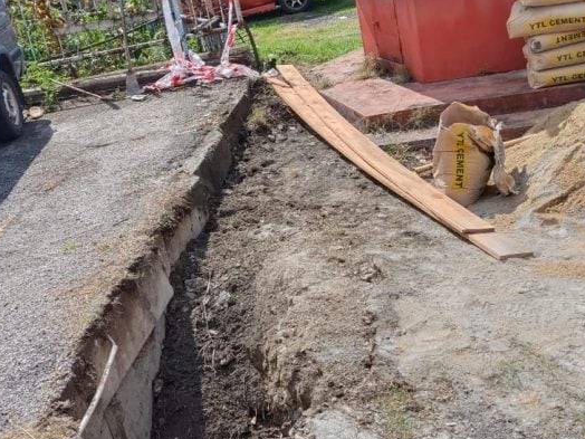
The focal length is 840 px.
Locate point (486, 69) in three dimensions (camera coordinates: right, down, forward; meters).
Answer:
(2.00, -1.55, 8.79)

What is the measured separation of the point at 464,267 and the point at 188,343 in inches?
69.2

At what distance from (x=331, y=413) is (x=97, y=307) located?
1.49 meters

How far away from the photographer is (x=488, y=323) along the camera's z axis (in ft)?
13.9

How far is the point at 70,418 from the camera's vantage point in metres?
3.73

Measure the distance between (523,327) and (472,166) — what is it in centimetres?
265

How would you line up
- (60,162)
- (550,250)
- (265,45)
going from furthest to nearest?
(265,45), (60,162), (550,250)

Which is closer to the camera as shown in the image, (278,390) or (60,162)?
(278,390)

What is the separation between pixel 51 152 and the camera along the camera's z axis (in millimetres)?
7470

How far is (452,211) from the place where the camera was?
19.4 ft

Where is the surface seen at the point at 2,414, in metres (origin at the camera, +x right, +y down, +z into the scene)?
(-1.30, 0.88, 3.70)

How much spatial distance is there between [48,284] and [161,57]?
601 cm

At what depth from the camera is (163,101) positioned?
8698 mm

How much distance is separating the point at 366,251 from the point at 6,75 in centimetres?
444

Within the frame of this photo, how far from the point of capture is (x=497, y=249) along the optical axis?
5.28m

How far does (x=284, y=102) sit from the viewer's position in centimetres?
875

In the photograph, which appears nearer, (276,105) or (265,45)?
(276,105)

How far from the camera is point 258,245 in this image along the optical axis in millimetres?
5924

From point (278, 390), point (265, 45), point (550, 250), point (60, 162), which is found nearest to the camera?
point (278, 390)

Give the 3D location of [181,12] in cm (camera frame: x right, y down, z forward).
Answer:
(-135, -251, 1013)

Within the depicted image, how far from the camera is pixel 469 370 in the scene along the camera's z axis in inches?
150

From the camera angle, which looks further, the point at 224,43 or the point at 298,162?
the point at 224,43

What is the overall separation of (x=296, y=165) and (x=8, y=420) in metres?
4.16
